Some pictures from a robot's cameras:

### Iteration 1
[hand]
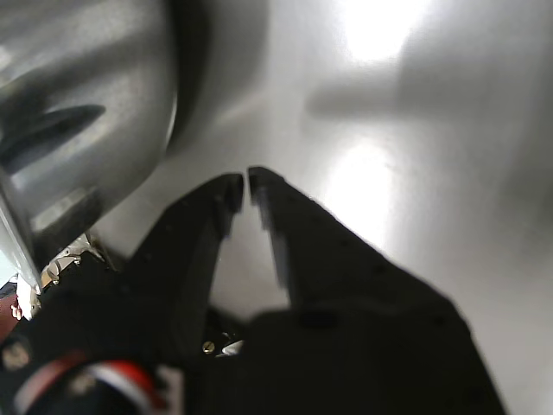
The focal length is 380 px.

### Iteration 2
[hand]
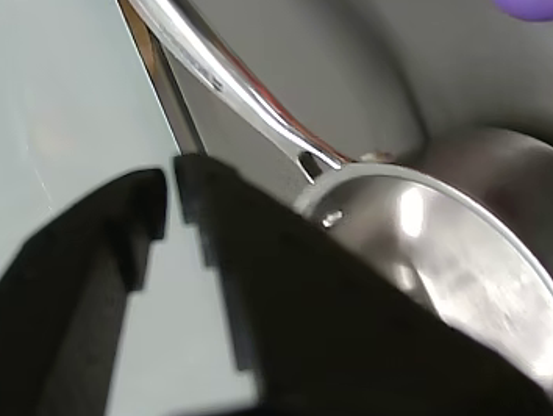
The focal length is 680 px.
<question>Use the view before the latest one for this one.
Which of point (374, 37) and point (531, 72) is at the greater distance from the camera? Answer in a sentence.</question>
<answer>The more distant is point (374, 37).</answer>
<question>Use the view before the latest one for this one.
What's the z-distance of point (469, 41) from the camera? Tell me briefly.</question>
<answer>Maybe 9.0 centimeters.</answer>

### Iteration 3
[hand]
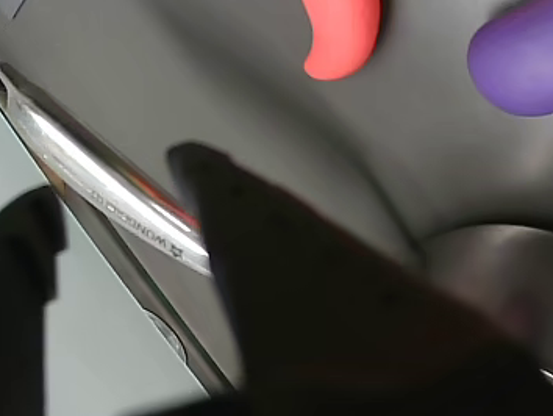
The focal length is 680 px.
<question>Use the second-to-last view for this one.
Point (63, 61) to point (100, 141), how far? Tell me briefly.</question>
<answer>Around 8.7 centimeters, point to point.</answer>

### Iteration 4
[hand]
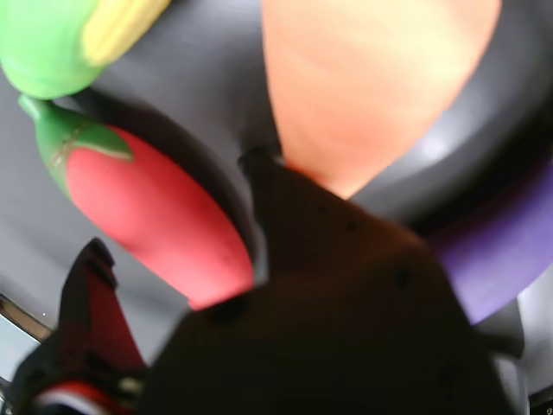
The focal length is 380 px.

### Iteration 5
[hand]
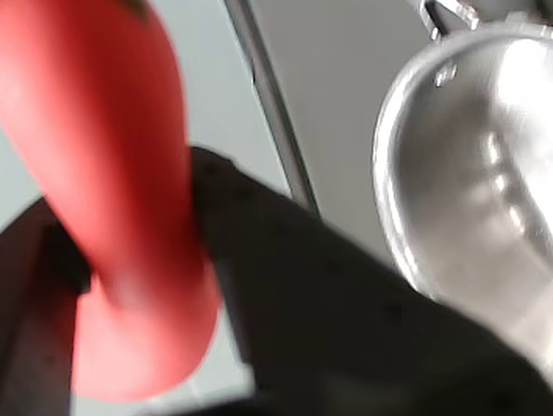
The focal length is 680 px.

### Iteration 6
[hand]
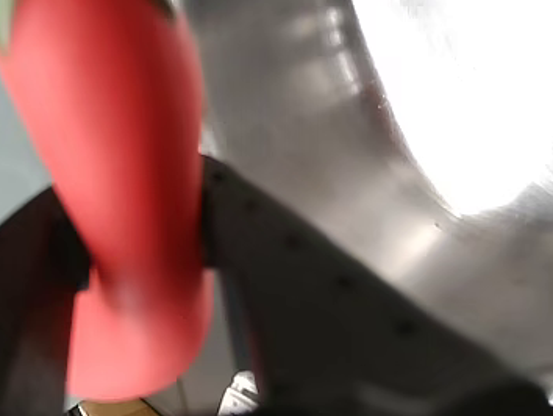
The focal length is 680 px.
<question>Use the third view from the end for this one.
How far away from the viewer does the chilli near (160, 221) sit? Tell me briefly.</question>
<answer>Looks like 12.5 centimeters.</answer>
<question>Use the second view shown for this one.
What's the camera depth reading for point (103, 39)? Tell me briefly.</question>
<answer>Estimated at 63.3 centimeters.</answer>
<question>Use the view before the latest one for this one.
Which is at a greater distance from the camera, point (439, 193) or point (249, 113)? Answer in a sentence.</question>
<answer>It's point (249, 113).</answer>
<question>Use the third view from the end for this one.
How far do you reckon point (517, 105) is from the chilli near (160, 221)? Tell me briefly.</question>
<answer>Close to 12.9 centimeters.</answer>
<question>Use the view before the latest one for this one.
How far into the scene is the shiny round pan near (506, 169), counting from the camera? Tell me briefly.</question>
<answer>Close to 39.8 centimeters.</answer>
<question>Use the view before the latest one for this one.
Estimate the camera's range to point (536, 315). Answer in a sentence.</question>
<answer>Its depth is about 38.2 centimeters.</answer>
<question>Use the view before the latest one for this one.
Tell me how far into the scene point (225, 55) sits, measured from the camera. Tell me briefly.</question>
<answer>58.2 centimeters from the camera.</answer>
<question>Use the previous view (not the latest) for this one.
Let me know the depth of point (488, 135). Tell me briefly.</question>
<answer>39.5 centimeters from the camera.</answer>
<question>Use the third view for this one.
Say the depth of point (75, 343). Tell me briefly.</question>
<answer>56.4 centimeters or so.</answer>
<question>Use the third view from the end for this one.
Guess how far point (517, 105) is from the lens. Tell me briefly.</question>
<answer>Approximately 9.5 centimeters.</answer>
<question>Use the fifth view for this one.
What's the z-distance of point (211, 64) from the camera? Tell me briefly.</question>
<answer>57.9 centimeters.</answer>
